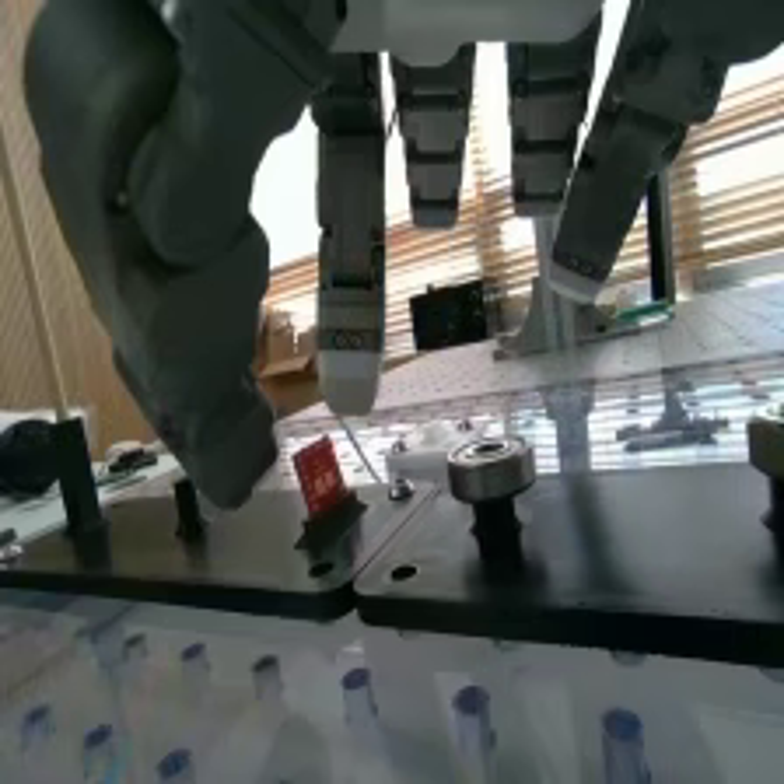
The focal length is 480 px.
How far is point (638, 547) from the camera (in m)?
0.11
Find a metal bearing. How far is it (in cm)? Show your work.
Pixel: (484, 470)
Endpoints: (449, 470), (533, 470)
Apparent size = 533 - 449 = 84 px
True size ≈ 2.2 cm
Depth = focal length * true size / apparent size = 480 * 2.2 / 84 = 12.6 cm
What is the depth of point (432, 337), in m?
2.72
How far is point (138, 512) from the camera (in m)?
0.23
